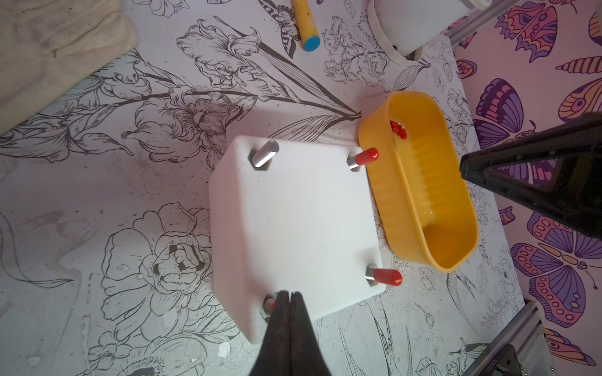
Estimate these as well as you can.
Is the box at <293, 221> or the point at <303, 124> the nearer one?
the box at <293, 221>
Is it the case that the point at <253, 276> is closer to the camera than the point at <280, 334>? (Y/N)
N
What's the z-distance of the point at <181, 70> from the camera, in inches? Roughly is fine.
roughly 9 inches
How far does the camera sit from the point at <145, 278>, in inches? Roughly is fine.
roughly 7 inches
Which is farther away in this picture, the point at <313, 105> or the point at <441, 86>?
the point at <441, 86>
